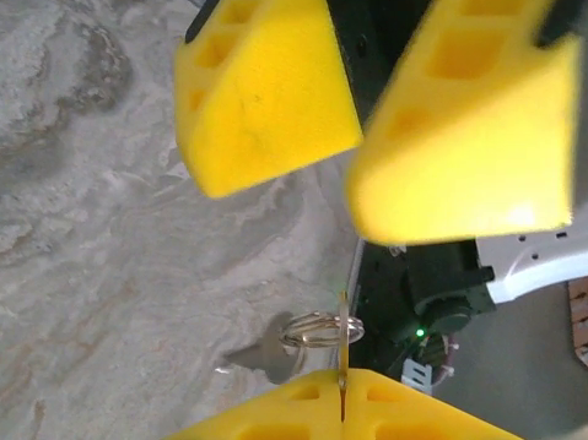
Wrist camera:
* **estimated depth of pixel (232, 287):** 16.7 inches
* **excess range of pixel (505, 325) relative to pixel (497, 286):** 11.1 inches
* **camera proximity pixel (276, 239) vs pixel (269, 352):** pixel (269, 352)
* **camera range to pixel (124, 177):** 16.3 inches
